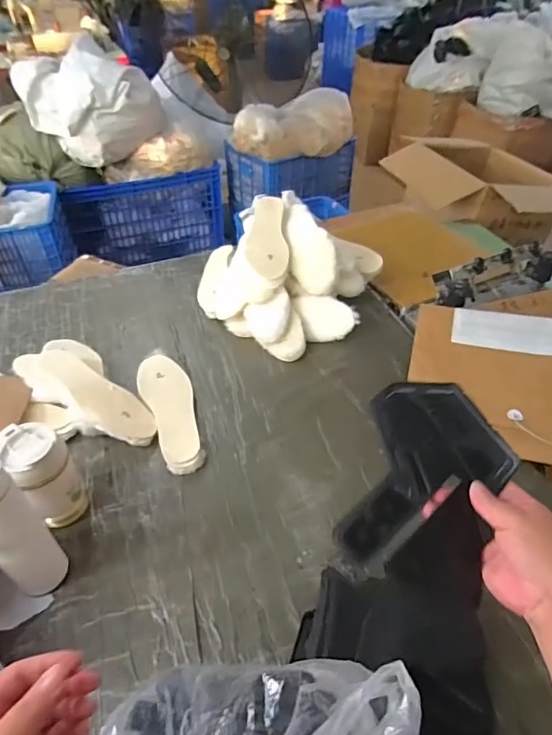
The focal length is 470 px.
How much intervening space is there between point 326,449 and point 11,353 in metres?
0.664

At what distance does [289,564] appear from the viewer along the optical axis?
0.642 metres

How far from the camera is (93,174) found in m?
2.042

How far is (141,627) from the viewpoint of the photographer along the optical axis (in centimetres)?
59.6

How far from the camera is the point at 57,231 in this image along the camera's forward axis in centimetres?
179.7

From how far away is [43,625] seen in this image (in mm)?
597

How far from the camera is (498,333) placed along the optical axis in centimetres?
87.5

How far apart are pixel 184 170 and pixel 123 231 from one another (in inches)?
16.44

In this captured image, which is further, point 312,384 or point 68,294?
point 68,294

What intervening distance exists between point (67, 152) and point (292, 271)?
147.8 centimetres

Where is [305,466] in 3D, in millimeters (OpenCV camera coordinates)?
(48, 158, 754)

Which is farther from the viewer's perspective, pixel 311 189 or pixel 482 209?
pixel 311 189

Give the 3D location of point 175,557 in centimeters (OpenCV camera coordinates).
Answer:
(-14.0, 26.5, 66.0)

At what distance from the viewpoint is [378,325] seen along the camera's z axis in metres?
0.969

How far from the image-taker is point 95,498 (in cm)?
72.7

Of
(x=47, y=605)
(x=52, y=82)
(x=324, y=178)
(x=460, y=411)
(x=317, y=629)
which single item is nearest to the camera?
(x=460, y=411)

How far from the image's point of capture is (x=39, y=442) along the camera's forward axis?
2.033 ft

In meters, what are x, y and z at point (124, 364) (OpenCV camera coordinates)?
(-0.299, -0.006, 0.935)

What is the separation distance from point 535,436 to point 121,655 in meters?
0.649

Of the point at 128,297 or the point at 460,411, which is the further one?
the point at 128,297

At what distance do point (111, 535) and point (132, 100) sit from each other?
71.79 inches

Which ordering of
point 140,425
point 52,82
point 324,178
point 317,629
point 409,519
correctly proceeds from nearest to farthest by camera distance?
point 409,519 → point 317,629 → point 140,425 → point 52,82 → point 324,178

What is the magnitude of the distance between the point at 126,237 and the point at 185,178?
16.00 inches
